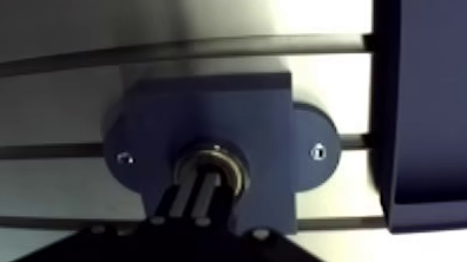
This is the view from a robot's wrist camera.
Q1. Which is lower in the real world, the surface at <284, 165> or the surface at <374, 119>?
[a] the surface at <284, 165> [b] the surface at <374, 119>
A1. b

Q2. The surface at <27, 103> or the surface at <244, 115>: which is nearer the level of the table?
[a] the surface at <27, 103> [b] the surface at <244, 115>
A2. a

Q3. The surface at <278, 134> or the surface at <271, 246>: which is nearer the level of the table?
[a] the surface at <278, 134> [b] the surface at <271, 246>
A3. a

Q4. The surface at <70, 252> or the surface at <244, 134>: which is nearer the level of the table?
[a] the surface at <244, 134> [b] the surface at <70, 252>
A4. a

